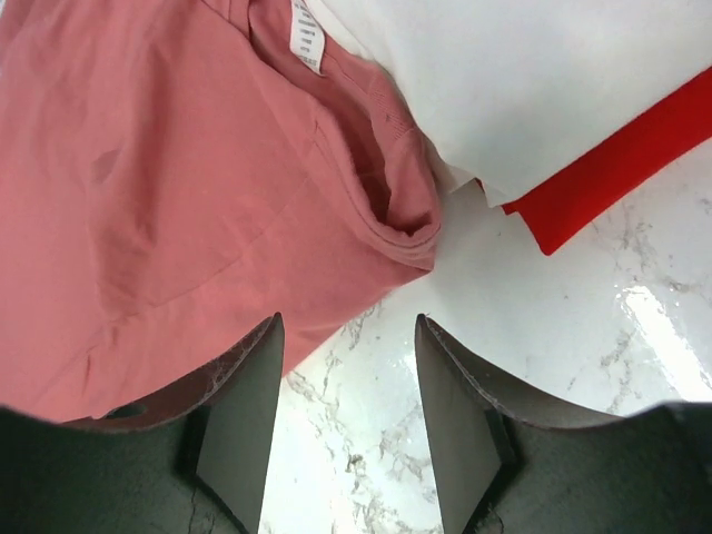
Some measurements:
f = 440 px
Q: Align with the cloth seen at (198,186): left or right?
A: It's left for the cloth seen at (198,186).
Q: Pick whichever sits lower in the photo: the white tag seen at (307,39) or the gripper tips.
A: In the photo, the gripper tips appear lower than the white tag seen at (307,39).
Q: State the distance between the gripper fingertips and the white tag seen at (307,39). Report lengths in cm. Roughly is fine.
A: 17 centimetres.
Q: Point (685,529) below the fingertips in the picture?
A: Yes.
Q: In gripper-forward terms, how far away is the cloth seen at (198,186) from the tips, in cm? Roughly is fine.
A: It's 14 centimetres.
